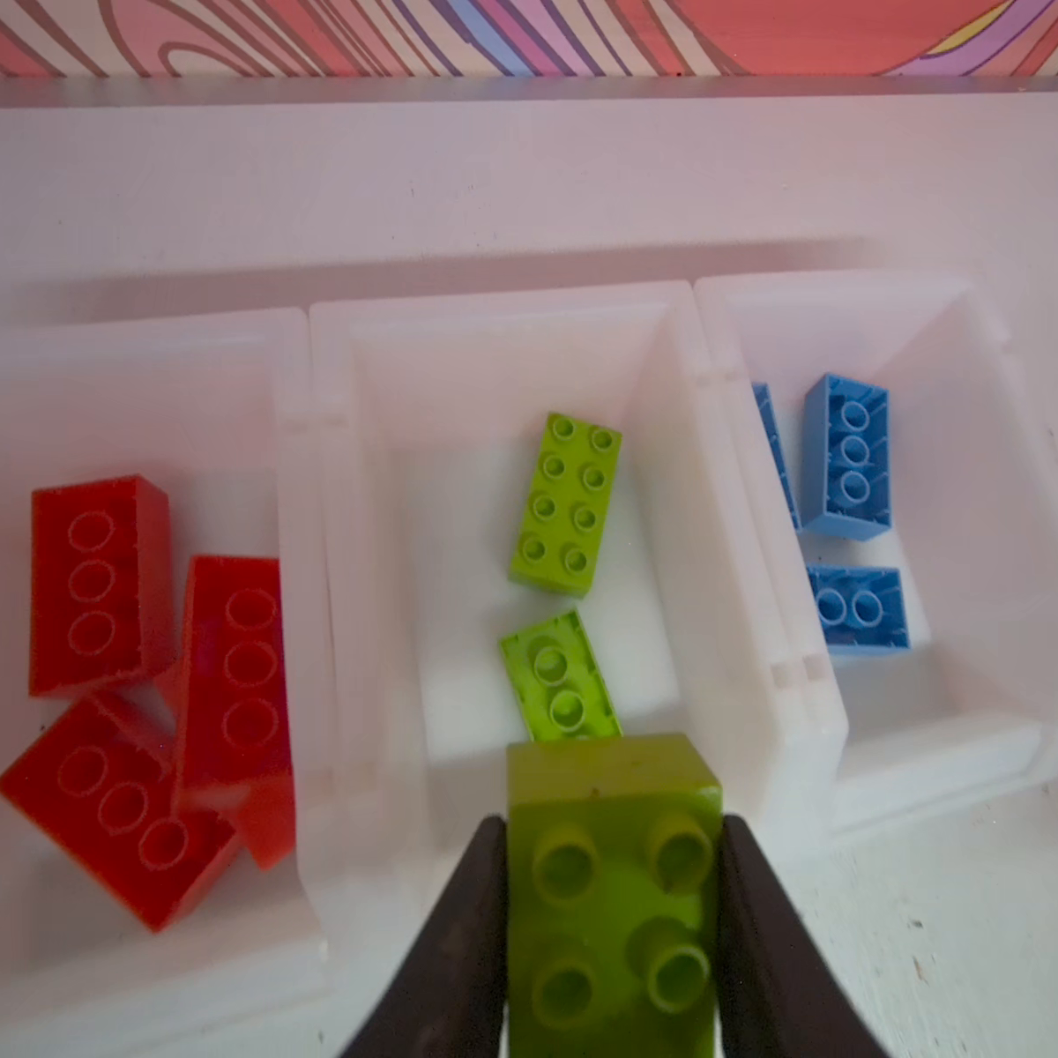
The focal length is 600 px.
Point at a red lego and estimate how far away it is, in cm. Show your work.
Location: (100, 523)
Edges: (101, 480), (101, 687)
Apparent size = 687 − 480 = 207 px
Physical size ≈ 6.4 cm
Distance from the camera = focal length × physical size ÷ apparent size = 600 × 6.4 ÷ 207 = 18.6 cm
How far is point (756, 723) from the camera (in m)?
0.17
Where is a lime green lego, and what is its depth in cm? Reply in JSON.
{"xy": [612, 802], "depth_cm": 8.0}
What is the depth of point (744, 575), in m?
0.17
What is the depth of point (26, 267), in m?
0.24
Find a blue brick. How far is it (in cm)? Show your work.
Location: (846, 431)
Edges: (845, 378), (845, 537)
Apparent size = 537 − 378 = 159 px
Physical size ≈ 6.9 cm
Distance from the camera = focal length × physical size ÷ apparent size = 600 × 6.9 ÷ 159 = 26.0 cm
